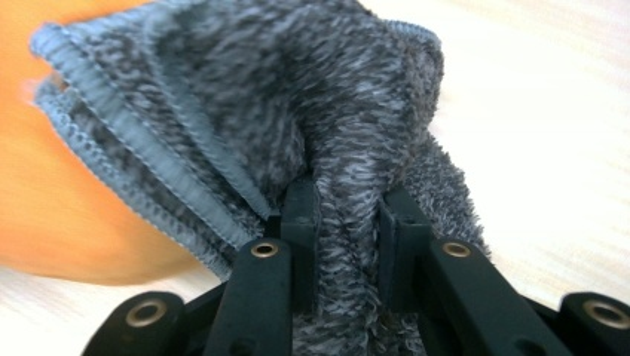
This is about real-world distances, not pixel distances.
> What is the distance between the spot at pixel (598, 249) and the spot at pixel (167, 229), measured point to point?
19.0 centimeters
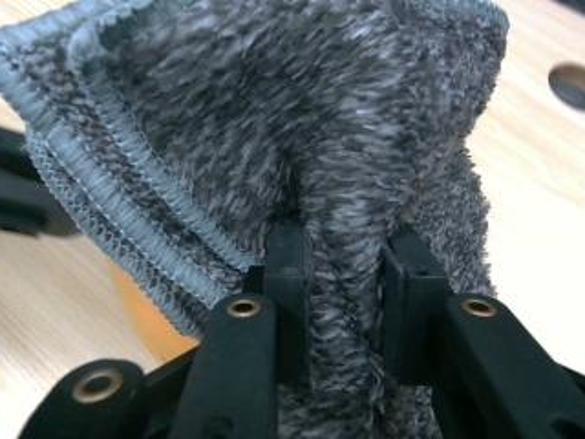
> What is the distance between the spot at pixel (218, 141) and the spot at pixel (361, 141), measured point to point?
3.1 centimeters
